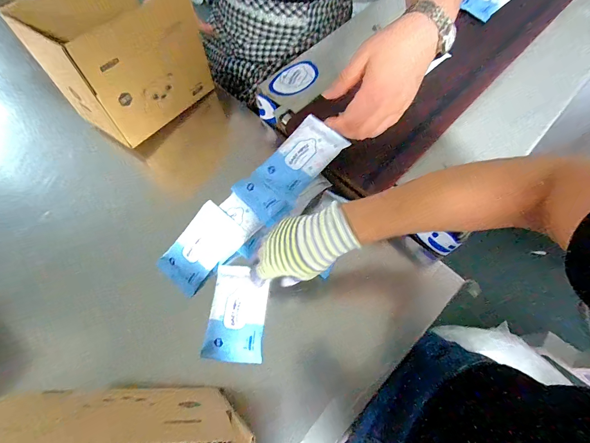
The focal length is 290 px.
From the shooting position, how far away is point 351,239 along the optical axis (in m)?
0.361

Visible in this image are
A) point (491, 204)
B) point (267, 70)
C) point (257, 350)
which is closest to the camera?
point (491, 204)

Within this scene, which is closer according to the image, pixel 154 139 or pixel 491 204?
pixel 491 204

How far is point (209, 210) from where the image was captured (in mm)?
488

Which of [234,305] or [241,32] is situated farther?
[241,32]

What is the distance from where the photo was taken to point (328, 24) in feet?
2.519

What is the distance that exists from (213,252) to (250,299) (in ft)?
0.325

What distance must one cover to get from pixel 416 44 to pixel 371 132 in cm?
9.8

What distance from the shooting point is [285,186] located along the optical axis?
446 millimetres

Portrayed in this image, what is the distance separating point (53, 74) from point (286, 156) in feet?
1.459

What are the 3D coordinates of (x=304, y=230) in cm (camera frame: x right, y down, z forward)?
(1.2, 1.2, 37.2)

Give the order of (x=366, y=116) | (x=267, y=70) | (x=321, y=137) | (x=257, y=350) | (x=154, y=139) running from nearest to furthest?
(x=366, y=116) < (x=257, y=350) < (x=321, y=137) < (x=154, y=139) < (x=267, y=70)

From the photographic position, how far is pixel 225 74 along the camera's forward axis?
78.3 centimetres

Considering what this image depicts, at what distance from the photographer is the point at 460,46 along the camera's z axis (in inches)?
26.79

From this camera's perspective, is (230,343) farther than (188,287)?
No

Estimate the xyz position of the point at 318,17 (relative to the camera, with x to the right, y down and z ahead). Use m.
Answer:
(0.061, -0.523, 0.753)

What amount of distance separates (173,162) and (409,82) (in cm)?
51.6

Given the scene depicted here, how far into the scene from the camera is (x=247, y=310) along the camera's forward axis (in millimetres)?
431

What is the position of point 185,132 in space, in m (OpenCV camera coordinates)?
(-0.245, -0.198, 0.655)

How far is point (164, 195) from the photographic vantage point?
2.151 feet

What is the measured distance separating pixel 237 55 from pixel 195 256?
59.3 cm

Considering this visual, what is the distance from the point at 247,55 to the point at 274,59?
0.085 metres

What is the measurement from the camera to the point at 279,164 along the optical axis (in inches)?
17.93
